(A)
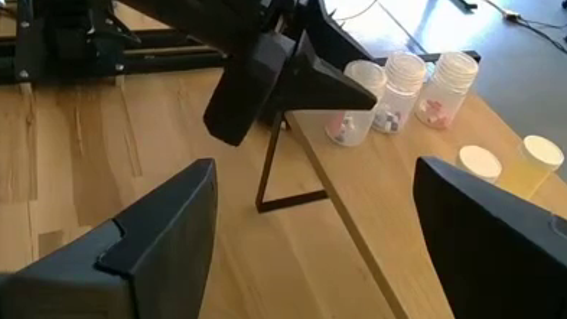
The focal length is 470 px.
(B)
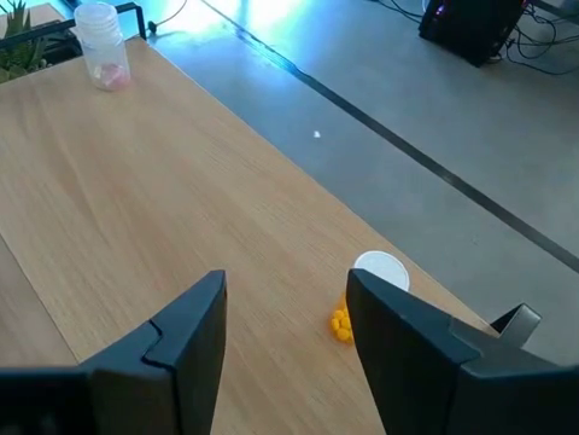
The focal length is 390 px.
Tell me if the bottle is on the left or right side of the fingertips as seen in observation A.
Right.
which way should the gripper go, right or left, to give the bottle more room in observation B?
Right.
